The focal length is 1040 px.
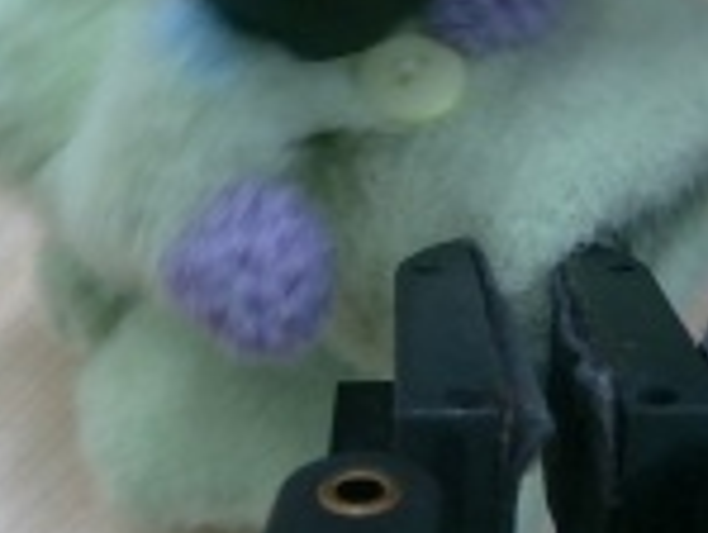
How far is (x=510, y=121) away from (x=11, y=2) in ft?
0.183

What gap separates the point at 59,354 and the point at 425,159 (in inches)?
3.23

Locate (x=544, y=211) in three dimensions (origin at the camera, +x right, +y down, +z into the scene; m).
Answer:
(0.022, -0.006, 0.115)

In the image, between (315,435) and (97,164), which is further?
(315,435)

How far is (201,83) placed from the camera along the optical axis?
0.328ft

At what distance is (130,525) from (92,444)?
0.024m

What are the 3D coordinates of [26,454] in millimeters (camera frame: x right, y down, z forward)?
(-50, 29, 162)

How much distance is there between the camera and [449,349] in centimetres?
8.1

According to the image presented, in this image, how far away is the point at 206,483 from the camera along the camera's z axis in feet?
0.425

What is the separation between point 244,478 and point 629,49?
2.74 inches

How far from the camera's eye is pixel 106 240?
0.351 feet

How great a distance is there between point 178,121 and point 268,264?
1.7cm

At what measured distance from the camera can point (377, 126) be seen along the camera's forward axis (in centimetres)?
11.5

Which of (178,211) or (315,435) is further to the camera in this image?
(315,435)

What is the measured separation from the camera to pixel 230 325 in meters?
0.098

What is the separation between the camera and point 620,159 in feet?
0.382

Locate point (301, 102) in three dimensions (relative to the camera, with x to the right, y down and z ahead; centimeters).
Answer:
(-0.5, -1.7, 10.5)

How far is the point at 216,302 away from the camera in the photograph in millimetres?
99

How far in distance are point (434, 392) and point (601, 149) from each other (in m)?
0.053

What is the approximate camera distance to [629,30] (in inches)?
4.80

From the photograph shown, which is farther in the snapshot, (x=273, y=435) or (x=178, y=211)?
(x=273, y=435)
